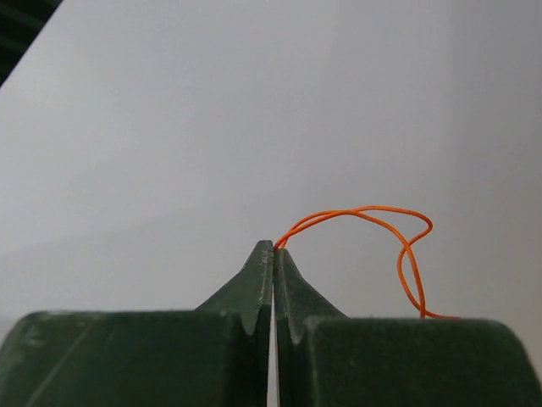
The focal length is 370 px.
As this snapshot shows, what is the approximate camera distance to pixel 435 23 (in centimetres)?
44.4

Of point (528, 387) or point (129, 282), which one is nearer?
point (528, 387)

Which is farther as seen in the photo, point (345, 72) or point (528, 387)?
point (345, 72)

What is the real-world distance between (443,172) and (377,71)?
154 mm

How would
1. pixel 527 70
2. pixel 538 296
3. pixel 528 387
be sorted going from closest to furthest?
pixel 528 387, pixel 527 70, pixel 538 296

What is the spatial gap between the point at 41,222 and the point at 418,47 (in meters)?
0.563

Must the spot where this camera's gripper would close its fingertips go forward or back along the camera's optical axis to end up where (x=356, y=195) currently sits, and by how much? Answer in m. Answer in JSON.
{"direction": "forward", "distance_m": 0.333}

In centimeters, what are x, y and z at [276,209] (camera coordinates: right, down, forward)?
(0.8, 0.8, 49.5)

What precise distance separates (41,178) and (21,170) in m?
0.030

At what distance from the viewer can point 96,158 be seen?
1.664 ft

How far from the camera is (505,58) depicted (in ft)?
1.447

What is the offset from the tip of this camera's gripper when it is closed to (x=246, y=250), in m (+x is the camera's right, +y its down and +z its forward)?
(-0.035, 0.045, 0.356)

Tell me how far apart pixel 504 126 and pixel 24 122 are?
639mm

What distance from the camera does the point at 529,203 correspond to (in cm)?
46.1

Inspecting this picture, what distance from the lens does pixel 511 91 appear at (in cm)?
44.6

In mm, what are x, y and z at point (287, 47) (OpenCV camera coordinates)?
(21, -199, 466)

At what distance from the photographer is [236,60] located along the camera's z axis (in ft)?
1.555

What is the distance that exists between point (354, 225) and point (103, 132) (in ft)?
1.192

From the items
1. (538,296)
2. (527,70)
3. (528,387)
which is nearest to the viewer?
(528,387)

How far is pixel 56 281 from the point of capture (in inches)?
21.09

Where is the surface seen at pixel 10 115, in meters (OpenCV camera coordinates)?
(-0.361, -0.122, 0.509)

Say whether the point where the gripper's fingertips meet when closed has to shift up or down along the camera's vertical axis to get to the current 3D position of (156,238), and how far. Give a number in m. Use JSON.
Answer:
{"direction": "down", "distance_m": 0.029}

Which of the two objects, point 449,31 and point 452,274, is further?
point 452,274

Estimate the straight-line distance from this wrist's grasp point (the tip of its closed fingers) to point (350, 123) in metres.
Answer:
0.359

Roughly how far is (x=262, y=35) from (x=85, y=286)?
42.8 cm

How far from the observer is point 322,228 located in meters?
0.492

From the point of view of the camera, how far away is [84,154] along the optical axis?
20.01 inches
